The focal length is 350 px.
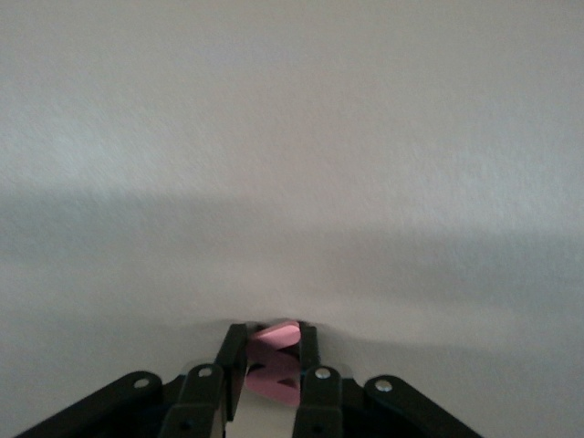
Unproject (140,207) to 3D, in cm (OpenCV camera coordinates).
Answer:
(-7.0, -0.7, 16.1)

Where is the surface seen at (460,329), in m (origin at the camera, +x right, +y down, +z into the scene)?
(0.076, 0.049, 0.160)

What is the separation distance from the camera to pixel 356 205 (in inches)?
6.28

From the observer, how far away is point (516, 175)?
0.158 m

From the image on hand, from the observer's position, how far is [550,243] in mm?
159

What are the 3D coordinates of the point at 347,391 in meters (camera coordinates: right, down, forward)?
(0.017, 0.055, 0.115)

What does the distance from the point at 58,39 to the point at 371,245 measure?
170mm

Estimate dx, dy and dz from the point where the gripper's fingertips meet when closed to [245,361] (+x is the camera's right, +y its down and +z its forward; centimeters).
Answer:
(-1.1, -0.2, -1.1)

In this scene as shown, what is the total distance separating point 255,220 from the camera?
0.160 metres

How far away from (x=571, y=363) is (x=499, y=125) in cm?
11.3

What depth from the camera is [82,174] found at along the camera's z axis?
161mm

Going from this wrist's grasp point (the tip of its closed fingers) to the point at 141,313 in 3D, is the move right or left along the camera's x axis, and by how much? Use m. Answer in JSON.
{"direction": "left", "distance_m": 0.060}

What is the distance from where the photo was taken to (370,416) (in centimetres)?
10.5

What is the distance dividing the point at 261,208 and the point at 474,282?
4.02 inches

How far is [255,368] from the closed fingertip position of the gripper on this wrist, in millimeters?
17

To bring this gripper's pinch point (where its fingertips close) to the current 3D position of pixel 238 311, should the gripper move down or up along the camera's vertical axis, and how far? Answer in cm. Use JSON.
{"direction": "up", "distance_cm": 2.2}

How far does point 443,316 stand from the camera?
0.526 feet

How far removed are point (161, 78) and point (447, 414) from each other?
16.8 cm

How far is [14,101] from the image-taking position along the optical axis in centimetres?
16.0

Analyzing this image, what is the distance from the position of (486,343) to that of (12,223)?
225 millimetres

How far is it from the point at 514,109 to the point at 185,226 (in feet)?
0.516

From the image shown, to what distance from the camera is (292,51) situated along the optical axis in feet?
0.517
